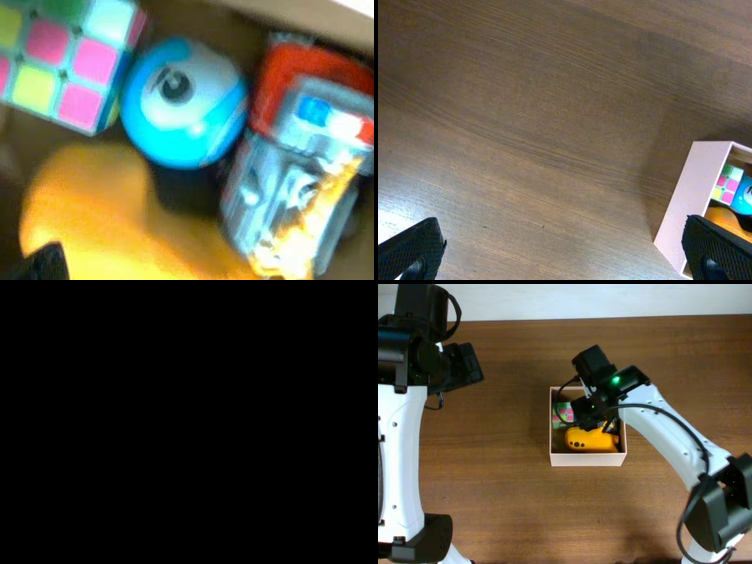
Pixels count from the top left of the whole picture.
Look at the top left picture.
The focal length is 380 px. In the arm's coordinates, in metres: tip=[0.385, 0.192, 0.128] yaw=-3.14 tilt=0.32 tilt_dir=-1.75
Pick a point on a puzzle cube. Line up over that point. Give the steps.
Puzzle cube: pixel (59, 56)
Going straight down, the gripper lands at: (201, 166)
Error right in the image ≈ -0.060 m
Error up in the image ≈ 0.056 m
Image right, in the arm's axes = (cos(yaw), sin(yaw)) = (cos(-3.14), sin(-3.14)) = (-1.000, -0.002)
Image up, in the arm's axes = (-sin(yaw), cos(yaw)) = (0.002, -1.000)
Move = error right × image right + error up × image up = -0.060 × (-1.000, -0.002) + 0.056 × (0.002, -1.000) = (0.060, -0.056) m
Goal = tip + move = (0.385, 0.192) + (0.060, -0.056) = (0.445, 0.136) m
Distance to move = √(0.060² + (-0.056)²) = 0.082 m
Lined up before moving (within 0.02 m)? 0.082 ≥ 0.02, so no
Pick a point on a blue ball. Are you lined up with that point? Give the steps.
Blue ball: pixel (184, 104)
Going straight down, the gripper lands at: (201, 166)
Error right in the image ≈ -0.008 m
Error up in the image ≈ 0.036 m
Image right, in the arm's axes = (cos(yaw), sin(yaw)) = (cos(-3.14), sin(-3.14)) = (-1.000, -0.002)
Image up, in the arm's axes = (-sin(yaw), cos(yaw)) = (0.002, -1.000)
Move = error right × image right + error up × image up = -0.008 × (-1.000, -0.002) + 0.036 × (0.002, -1.000) = (0.008, -0.036) m
Goal = tip + move = (0.385, 0.192) + (0.008, -0.036) = (0.393, 0.156) m
Distance to move = √(0.008² + (-0.036)²) = 0.037 m
Lined up (within 0.02 m)? 0.037 ≥ 0.02, so no
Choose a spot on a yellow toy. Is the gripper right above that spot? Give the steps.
Yellow toy: pixel (122, 238)
Going straight down, the gripper lands at: (201, 166)
Error right in the image ≈ -0.034 m
Error up in the image ≈ -0.020 m
Image right, in the arm's axes = (cos(yaw), sin(yaw)) = (cos(-3.14), sin(-3.14)) = (-1.000, -0.002)
Image up, in the arm's axes = (-sin(yaw), cos(yaw)) = (0.002, -1.000)
Move = error right × image right + error up × image up = -0.034 × (-1.000, -0.002) + (-0.020) × (0.002, -1.000) = (0.034, 0.020) m
Goal = tip + move = (0.385, 0.192) + (0.034, 0.020) = (0.419, 0.212) m
Distance to move = √(0.034² + 0.020²) = 0.039 m
Lined up (within 0.02 m)? 0.039 ≥ 0.02, so no
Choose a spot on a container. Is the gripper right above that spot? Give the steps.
Container: pixel (345, 3)
Going straight down, the gripper lands at: (201, 166)
Error right in the image ≈ 0.043 m
Error up in the image ≈ 0.071 m
Image right, in the arm's axes = (cos(yaw), sin(yaw)) = (cos(-3.14), sin(-3.14)) = (-1.000, -0.002)
Image up, in the arm's axes = (-sin(yaw), cos(yaw)) = (0.002, -1.000)
Move = error right × image right + error up × image up = 0.043 × (-1.000, -0.002) + 0.071 × (0.002, -1.000) = (-0.043, -0.071) m
Goal = tip + move = (0.385, 0.192) + (-0.043, -0.071) = (0.342, 0.121) m
Distance to move = √((-0.043)² + (-0.071)²) = 0.083 m
Lined up (within 0.02 m)? 0.083 ≥ 0.02, so no
